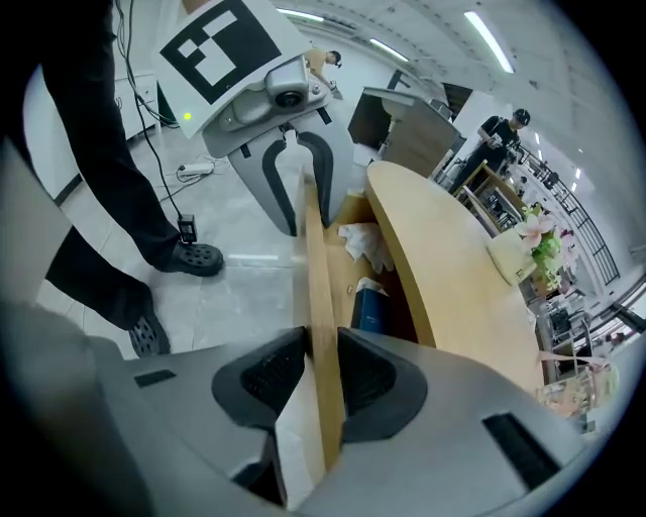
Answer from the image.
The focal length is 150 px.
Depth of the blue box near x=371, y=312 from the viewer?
0.171m or so.
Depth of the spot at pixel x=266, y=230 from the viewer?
0.660m or so.
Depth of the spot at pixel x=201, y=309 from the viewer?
0.408m or so.
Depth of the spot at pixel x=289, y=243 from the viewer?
0.652m or so.
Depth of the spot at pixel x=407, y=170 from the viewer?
0.324m or so.
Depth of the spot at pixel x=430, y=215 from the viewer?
0.199m or so.
